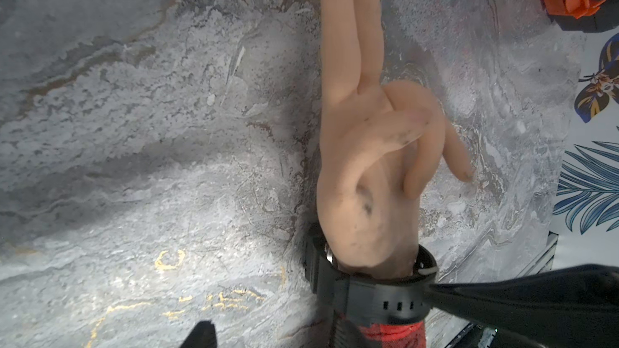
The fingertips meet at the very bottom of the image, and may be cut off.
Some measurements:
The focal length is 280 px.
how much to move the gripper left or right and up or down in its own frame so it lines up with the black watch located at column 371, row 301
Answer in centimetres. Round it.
Move the gripper 5 centimetres right and 4 centimetres down.
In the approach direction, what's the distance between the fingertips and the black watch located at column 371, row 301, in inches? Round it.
Around 2 inches to go.
